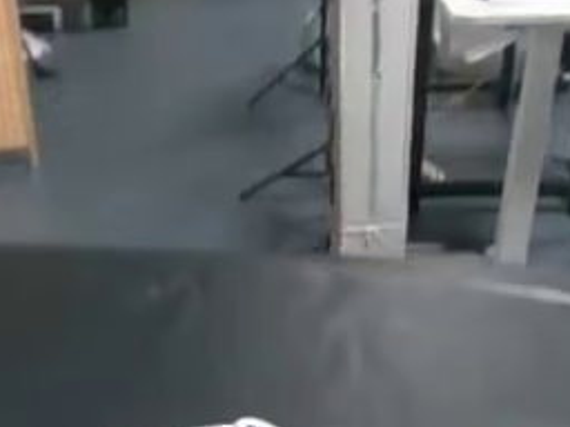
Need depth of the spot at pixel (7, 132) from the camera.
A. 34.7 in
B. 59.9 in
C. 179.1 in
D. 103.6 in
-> D
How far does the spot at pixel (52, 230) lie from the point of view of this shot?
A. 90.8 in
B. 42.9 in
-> A
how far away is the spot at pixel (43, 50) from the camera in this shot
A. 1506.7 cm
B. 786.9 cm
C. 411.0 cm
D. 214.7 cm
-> C
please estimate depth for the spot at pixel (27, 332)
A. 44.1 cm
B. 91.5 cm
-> A
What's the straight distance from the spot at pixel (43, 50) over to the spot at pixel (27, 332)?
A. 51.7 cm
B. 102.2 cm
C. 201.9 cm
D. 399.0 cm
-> D
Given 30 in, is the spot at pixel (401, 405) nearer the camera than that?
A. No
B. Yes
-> B
